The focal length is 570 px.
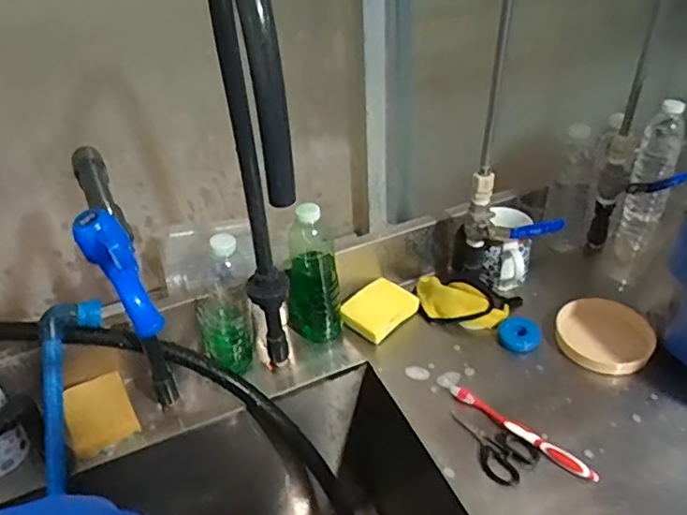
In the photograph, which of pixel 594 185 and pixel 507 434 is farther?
pixel 594 185

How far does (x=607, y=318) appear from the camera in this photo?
80.3cm

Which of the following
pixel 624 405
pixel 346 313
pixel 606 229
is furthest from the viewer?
pixel 606 229

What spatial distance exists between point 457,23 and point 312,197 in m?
0.439

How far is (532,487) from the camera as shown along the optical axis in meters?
0.628

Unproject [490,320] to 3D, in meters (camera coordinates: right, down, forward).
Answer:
(0.207, 0.089, 0.807)

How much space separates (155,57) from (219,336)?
35.7 centimetres

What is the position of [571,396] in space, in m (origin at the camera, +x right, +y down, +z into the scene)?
(0.284, 0.173, 0.716)

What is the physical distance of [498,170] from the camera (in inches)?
38.80

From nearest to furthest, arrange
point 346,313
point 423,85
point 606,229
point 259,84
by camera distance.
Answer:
point 259,84
point 346,313
point 606,229
point 423,85

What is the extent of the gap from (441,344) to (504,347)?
0.279 ft

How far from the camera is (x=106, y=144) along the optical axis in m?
0.748

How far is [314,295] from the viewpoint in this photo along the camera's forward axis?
2.508 ft

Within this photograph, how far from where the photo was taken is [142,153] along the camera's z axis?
77.0cm

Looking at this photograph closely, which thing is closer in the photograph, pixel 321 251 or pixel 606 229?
pixel 321 251

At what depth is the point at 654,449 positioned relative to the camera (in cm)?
65.8

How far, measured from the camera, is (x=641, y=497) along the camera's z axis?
61.7 cm

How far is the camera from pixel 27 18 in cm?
63.4

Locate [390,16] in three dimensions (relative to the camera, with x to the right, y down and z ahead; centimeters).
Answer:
(6.4, -32.6, 77.8)

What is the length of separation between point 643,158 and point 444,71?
42.9 cm

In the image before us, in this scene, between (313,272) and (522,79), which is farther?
(522,79)

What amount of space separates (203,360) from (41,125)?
1.141 ft

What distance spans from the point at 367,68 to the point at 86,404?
1.869ft
